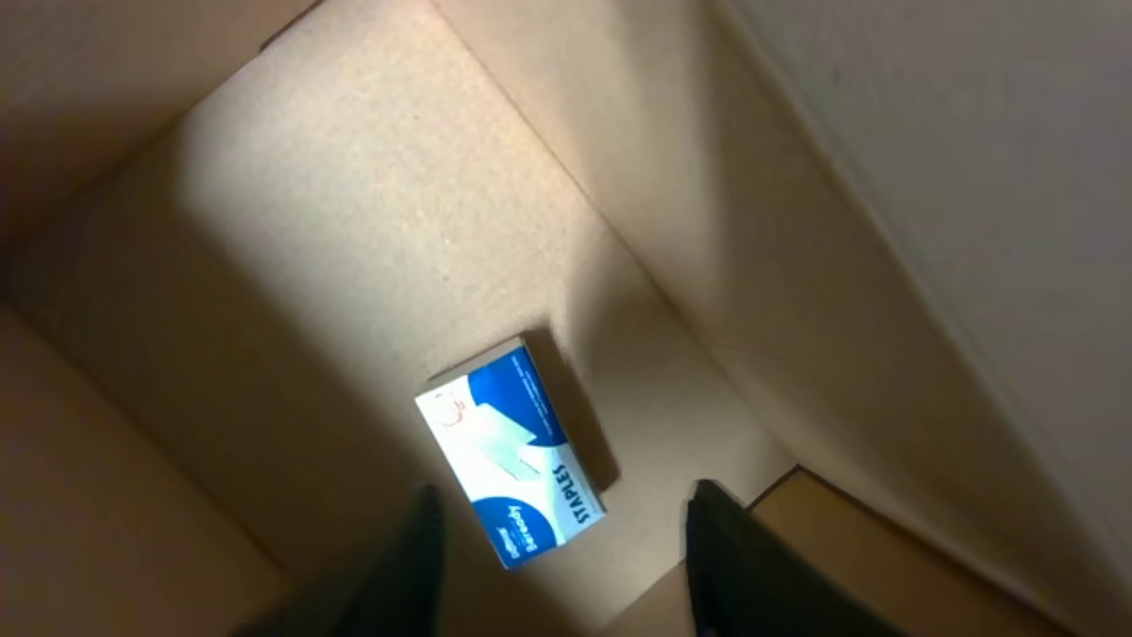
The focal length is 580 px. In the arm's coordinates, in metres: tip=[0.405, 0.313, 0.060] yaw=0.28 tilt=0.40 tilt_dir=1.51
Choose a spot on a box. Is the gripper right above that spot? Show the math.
Box: at (485, 404)
Spot straight below the gripper: (533, 444)
Error right in the image ≈ -0.013 m
Error up in the image ≈ 0.010 m
Image right, in the arm's axes = (cos(yaw), sin(yaw)) = (cos(0.28), sin(0.28)) = (0.961, 0.276)
Image up, in the arm's axes = (-sin(yaw), cos(yaw)) = (-0.276, 0.961)
Move = error right · image right + error up · image up = -0.013 · (0.961, 0.276) + 0.010 · (-0.276, 0.961) = (-0.015, 0.006) m
Target = tip + move = (0.405, 0.313) + (-0.015, 0.006) = (0.390, 0.319) m
Length of the move = √((-0.015)² + 0.006²) = 0.016 m
Lined up (within 0.02 m)? 0.016 < 0.02, so yes
